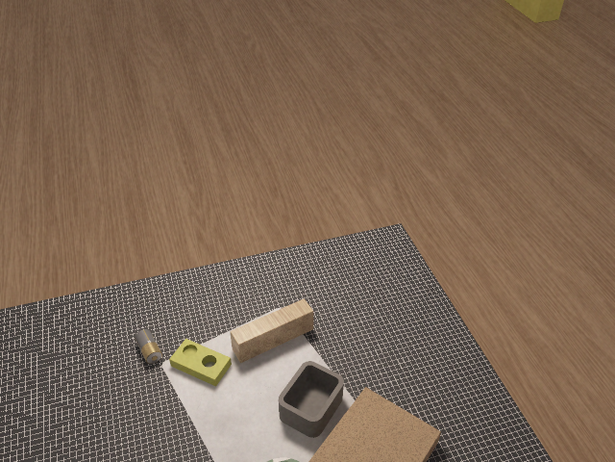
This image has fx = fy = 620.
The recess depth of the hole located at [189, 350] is 0.8 cm.
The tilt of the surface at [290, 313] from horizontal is 0 degrees.
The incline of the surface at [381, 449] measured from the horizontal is 0 degrees.
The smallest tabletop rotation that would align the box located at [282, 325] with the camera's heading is 59 degrees.
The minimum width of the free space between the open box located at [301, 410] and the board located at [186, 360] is 10.5 cm.
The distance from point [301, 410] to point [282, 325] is 13.2 cm.
